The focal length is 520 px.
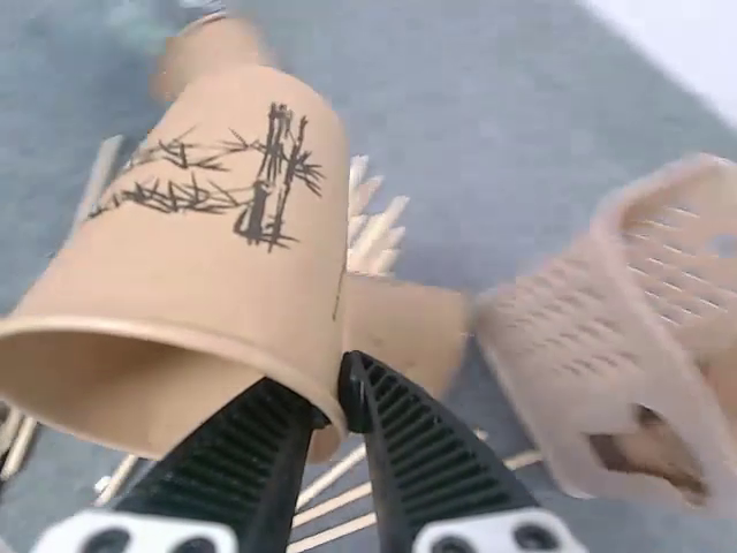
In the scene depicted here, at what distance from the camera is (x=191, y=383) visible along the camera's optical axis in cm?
15.3

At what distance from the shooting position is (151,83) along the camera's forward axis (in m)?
0.36

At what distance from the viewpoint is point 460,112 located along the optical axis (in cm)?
39.5

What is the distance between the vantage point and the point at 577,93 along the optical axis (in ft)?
1.38

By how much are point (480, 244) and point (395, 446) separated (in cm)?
28.2

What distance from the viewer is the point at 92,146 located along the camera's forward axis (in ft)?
1.11

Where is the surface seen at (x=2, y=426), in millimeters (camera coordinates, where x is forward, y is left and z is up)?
(280, 204, -81)

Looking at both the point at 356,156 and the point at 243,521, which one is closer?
the point at 243,521

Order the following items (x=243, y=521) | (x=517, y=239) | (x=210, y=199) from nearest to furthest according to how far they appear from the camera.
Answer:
(x=243, y=521)
(x=210, y=199)
(x=517, y=239)

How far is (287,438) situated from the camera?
0.327 ft

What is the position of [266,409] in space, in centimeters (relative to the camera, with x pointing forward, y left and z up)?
(10.5, 2.3, -2.7)

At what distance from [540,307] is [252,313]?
0.634 ft

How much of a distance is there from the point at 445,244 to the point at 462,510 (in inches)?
11.29

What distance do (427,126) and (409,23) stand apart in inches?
3.58

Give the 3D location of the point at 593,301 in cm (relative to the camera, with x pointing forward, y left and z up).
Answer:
(21.9, -9.0, -1.0)

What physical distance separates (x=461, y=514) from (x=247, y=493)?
1.37 inches

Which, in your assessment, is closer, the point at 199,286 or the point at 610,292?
the point at 199,286

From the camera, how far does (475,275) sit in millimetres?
359

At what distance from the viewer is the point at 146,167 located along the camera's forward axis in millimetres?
116

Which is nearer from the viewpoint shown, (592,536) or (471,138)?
(592,536)

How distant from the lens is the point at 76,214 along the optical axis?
32.4cm

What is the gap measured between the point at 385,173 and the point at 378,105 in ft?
0.18

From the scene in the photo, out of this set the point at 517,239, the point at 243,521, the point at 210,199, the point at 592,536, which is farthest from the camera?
the point at 517,239
